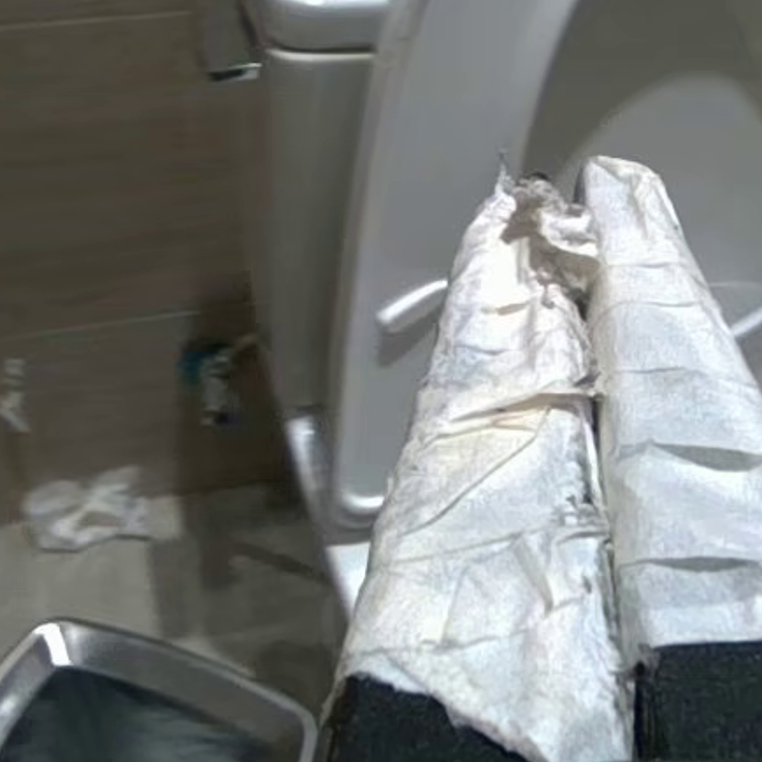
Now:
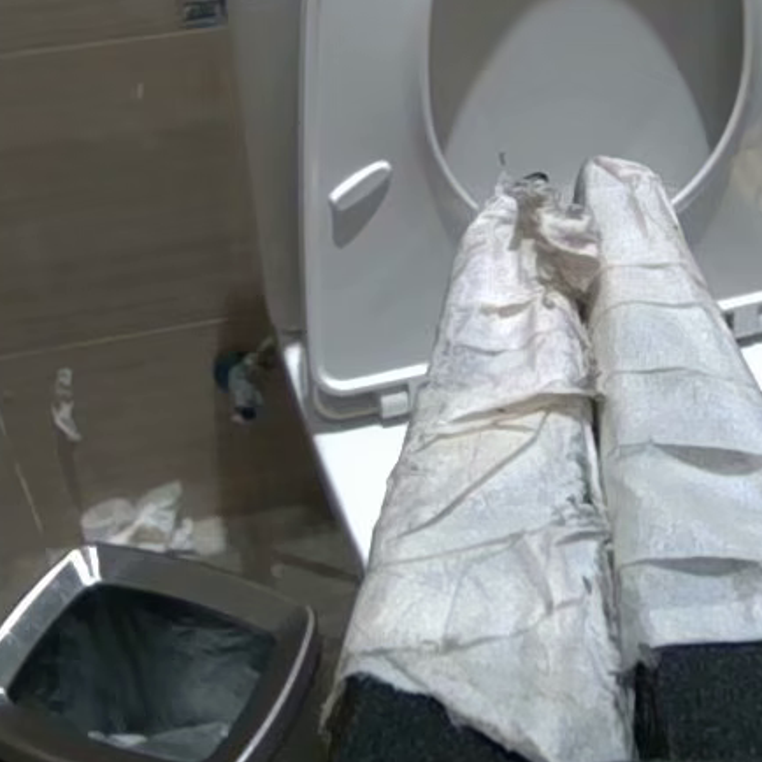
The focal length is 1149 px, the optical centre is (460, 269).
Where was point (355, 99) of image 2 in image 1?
[423, 204]
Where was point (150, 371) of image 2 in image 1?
[109, 360]
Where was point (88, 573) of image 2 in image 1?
[60, 652]
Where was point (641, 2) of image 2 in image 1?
[757, 83]
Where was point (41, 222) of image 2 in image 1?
out of view
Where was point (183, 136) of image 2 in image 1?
[165, 124]
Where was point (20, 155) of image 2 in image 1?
out of view
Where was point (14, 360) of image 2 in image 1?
out of view
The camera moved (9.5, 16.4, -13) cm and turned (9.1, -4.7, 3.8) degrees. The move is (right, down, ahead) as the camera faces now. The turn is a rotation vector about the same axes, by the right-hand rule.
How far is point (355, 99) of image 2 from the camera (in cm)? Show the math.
Match in image 1: (423, 204)
Lens distortion: small
With the camera's turn undone = (423, 204) rotated by (-9.1, 4.7, -3.8) degrees = (519, 386)
Parallax in y = 386 - 99 = 287 px
Pixels from centre = 386 - 269 = 117 px
Depth = (focal length * move down - pixels from centre * move ahead) / parallax = (1149 * 16.4 - 117 * (-13)) / 287 = (18843.6 - (-1521)) / 287 = 20364.6 / 287 = 71.0 cm
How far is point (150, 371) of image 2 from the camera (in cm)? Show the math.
Match in image 1: (109, 360)
Lens distortion: small
With the camera's turn undone = (109, 360) rotated by (-9.1, 4.7, -3.8) degrees = (215, 564)
Parallax in y = 564 - 371 = 193 px
Pixels from centre = 564 - 269 = 295 px
Depth = (focal length * move down - pixels from centre * move ahead) / parallax = (1149 * 16.4 - 295 * (-13)) / 193 = (18843.6 - (-3835)) / 193 = 22678.6 / 193 = 117.5 cm
